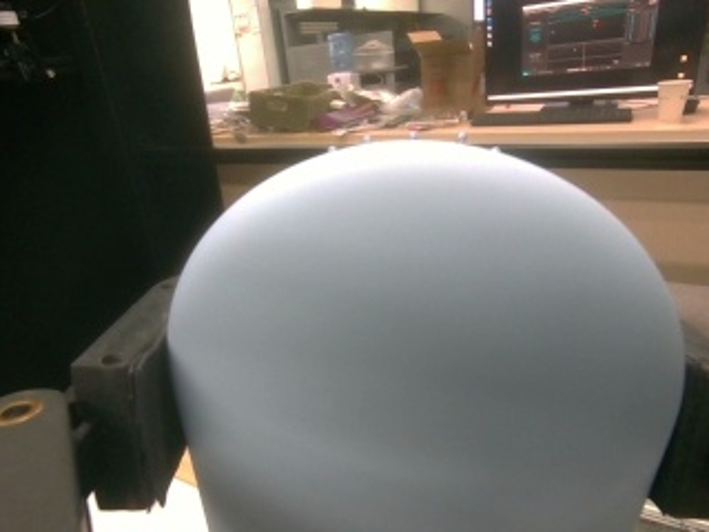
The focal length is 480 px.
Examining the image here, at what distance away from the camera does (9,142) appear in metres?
1.09

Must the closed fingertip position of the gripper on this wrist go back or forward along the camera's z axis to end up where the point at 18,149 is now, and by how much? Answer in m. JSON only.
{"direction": "forward", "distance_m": 0.996}

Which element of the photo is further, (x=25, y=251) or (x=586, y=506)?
(x=25, y=251)

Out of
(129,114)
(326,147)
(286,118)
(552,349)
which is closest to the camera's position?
(552,349)

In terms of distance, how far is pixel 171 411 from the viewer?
0.263ft

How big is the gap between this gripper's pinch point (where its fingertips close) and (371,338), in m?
0.05

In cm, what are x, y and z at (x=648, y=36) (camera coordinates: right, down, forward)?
(89.2, -69.7, 147.4)

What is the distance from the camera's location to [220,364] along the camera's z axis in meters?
0.07

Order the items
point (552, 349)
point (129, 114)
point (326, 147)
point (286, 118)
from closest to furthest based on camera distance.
point (552, 349), point (326, 147), point (129, 114), point (286, 118)

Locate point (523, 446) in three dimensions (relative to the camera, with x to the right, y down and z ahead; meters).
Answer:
(0.023, 0.025, 0.066)

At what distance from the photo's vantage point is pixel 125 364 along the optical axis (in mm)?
69

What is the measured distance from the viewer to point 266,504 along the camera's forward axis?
0.237 feet

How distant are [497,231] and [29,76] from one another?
135.2 cm

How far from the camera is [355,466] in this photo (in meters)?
0.07

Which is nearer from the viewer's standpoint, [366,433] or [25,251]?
[366,433]

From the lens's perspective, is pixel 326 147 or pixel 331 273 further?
pixel 326 147

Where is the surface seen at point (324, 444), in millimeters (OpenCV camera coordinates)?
(-4, 25, 67)

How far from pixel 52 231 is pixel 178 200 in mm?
322

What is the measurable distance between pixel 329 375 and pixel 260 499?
24 mm

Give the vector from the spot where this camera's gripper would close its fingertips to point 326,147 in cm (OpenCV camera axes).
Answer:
(-7.0, -28.1, 100.1)

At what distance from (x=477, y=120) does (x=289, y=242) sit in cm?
161.8

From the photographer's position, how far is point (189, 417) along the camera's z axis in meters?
0.08

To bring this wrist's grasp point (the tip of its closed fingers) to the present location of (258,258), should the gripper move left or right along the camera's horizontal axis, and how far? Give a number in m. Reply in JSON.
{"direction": "left", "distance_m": 0.020}

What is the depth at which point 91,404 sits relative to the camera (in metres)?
0.07

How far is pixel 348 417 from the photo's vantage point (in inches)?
2.60

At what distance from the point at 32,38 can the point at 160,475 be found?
4.508ft
